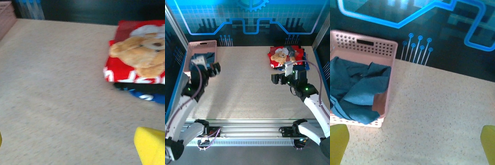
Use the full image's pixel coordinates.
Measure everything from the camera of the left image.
The distance from the gripper fingertips to the red teddy-bear shirt at pixel (139, 58) is what, in millimeters?
269
